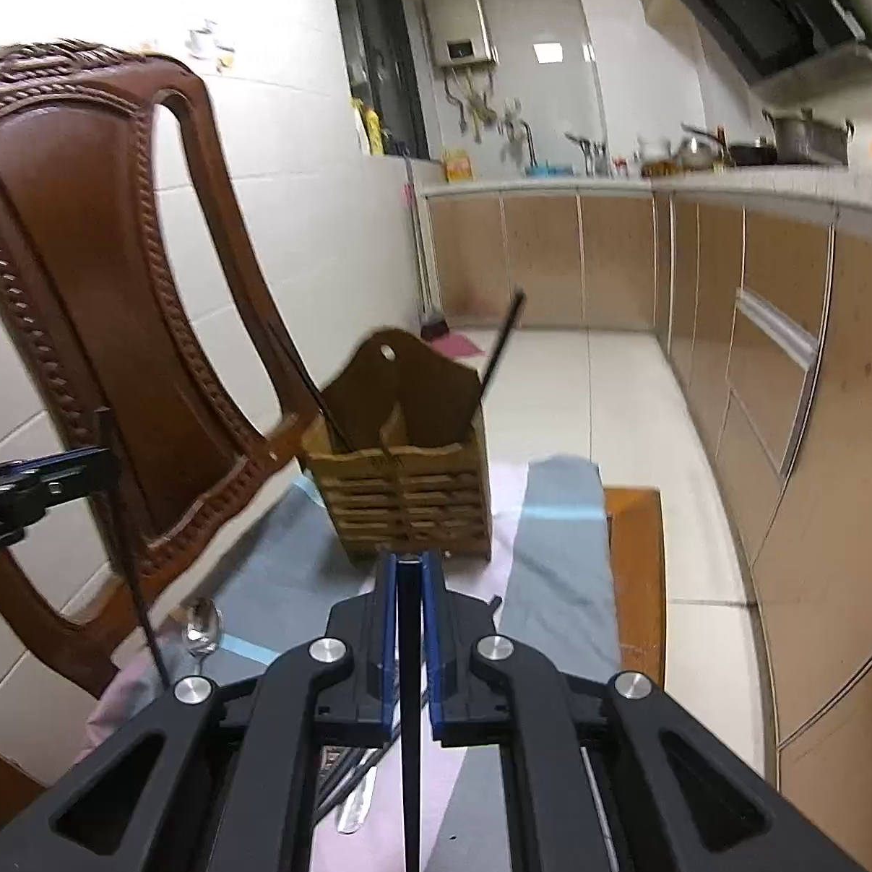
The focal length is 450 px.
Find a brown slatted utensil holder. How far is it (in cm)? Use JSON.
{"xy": [411, 488], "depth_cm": 35.3}
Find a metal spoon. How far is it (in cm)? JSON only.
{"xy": [202, 618], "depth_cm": 35.9}
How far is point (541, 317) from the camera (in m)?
2.163
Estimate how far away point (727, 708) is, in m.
0.522
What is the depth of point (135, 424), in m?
0.320
